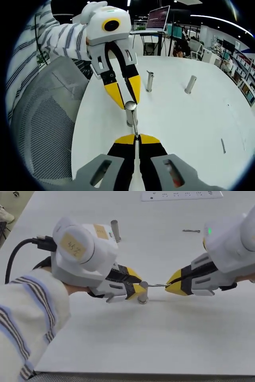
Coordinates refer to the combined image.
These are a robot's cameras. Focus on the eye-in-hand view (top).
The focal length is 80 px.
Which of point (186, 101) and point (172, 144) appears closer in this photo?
point (172, 144)

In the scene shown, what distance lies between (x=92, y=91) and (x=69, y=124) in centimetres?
14.1

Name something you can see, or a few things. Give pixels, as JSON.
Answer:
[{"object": "mesh chair", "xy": [44, 119]}]

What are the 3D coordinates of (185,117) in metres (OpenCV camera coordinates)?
(0.138, 0.052, 0.186)

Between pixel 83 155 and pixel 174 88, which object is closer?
pixel 83 155

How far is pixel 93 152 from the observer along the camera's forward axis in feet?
0.440

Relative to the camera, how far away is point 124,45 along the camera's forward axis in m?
0.134

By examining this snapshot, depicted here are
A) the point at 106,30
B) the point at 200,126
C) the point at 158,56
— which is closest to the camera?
the point at 106,30

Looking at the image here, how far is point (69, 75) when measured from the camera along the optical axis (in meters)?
0.238

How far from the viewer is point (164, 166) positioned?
4.3 centimetres

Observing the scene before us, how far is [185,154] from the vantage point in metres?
0.120

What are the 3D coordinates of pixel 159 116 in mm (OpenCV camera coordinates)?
(63, 47, 194)

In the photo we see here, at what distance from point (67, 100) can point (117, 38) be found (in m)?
0.247

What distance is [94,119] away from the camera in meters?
0.193

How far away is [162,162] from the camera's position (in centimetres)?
4.6

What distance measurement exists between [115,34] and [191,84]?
254mm

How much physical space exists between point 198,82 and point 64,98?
0.532m

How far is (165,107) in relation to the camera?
0.698 ft
